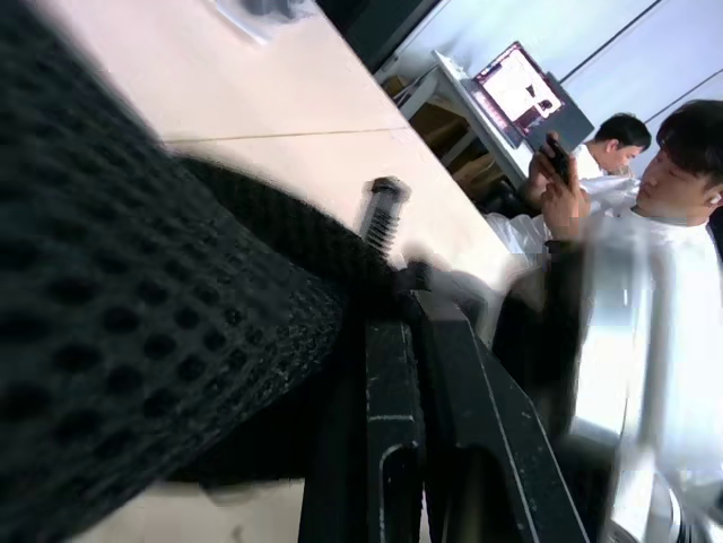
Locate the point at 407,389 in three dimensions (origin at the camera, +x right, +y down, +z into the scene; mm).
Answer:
(6, 16, 63)

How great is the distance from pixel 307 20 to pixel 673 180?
0.796m

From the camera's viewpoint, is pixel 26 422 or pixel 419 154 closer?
pixel 26 422

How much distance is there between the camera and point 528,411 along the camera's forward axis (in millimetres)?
64

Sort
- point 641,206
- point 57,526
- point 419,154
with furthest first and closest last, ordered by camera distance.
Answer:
1. point 641,206
2. point 419,154
3. point 57,526

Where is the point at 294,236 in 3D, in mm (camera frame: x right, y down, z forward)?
(-13, -7, 85)

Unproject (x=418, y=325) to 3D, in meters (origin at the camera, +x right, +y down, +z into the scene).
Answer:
(0.009, 0.009, 0.078)

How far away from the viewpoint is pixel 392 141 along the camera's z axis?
1.996 ft

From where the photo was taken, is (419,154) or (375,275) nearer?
(375,275)

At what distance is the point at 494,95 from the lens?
154.5 cm

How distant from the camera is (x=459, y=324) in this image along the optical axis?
0.076 metres

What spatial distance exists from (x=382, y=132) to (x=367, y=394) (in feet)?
1.896

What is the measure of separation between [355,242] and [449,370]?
3.3cm

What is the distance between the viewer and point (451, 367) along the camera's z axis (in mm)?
67

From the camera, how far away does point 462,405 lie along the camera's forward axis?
2.43 inches

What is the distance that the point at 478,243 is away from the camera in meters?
0.628

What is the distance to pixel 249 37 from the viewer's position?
467 mm

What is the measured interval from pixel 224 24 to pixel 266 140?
6.43 inches

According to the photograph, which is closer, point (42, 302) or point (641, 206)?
point (42, 302)

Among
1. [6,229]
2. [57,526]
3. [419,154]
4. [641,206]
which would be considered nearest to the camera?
[6,229]

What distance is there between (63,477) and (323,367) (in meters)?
0.045

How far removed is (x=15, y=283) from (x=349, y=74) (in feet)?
2.159

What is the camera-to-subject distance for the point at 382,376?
2.53 inches
